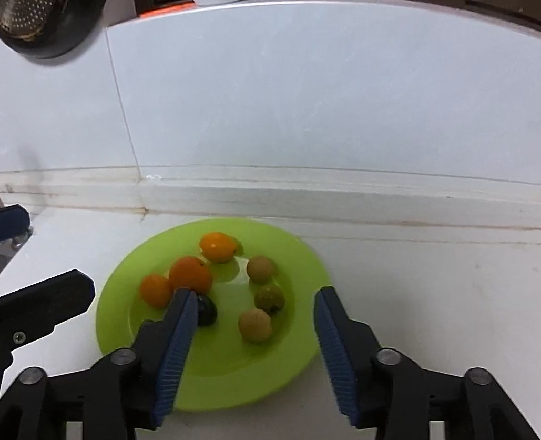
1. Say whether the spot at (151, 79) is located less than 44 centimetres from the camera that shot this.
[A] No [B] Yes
[B]
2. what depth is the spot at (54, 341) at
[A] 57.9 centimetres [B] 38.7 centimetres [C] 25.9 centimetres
[C]
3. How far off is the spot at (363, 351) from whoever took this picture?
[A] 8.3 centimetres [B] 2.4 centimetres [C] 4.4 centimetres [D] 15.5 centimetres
[A]
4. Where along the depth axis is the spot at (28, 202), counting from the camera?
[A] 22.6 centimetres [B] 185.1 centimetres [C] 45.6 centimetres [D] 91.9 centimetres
[C]
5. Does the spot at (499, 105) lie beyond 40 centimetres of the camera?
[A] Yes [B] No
[B]
